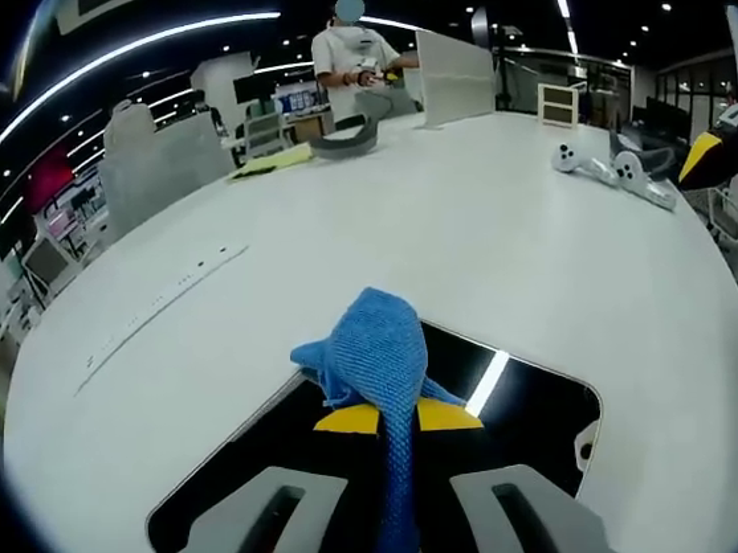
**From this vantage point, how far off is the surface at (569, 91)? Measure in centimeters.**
74.4 centimeters

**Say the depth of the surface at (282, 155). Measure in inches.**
31.2 inches

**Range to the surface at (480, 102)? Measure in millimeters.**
1039 millimeters

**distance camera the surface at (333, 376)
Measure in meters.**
0.126 meters

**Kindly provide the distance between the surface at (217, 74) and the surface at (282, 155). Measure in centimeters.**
567.5 centimeters

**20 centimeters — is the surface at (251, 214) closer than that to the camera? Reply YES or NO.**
NO

